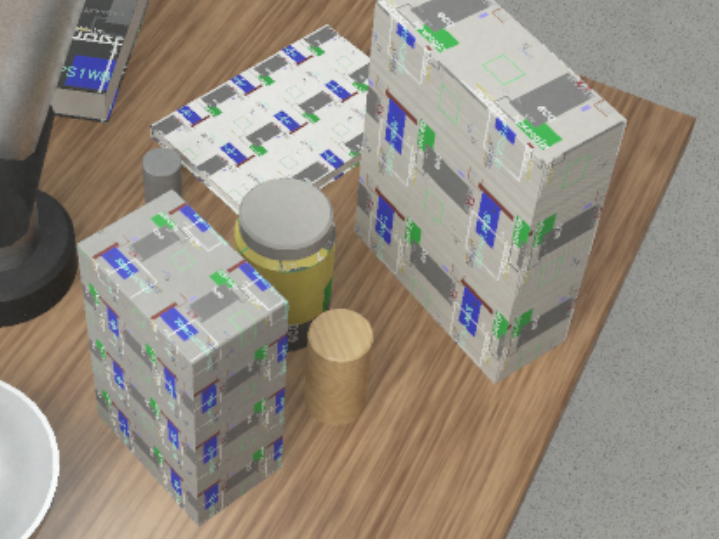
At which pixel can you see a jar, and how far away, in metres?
[290, 248], 0.915 metres

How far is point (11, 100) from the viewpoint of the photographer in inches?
33.87

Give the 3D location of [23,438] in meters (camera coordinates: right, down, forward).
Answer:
(-0.201, 0.101, 0.916)

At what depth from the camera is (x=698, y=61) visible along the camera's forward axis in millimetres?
2483

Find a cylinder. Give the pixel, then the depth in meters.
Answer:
[161,173], 1.041 meters

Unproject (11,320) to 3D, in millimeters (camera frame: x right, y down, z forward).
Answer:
(-226, 33, 992)

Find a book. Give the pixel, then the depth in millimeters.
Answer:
(276,119), 1117 millimeters

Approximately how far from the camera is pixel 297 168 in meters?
1.088

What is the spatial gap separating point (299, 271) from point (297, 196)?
0.157ft

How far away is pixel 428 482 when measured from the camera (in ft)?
3.108

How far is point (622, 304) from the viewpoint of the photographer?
7.070 ft

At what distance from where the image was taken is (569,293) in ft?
3.183

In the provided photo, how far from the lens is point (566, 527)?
1.926 m

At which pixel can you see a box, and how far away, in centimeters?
[480, 170], 88.6 centimeters

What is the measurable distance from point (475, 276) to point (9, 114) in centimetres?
30.0

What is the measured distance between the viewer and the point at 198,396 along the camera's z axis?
0.811 meters
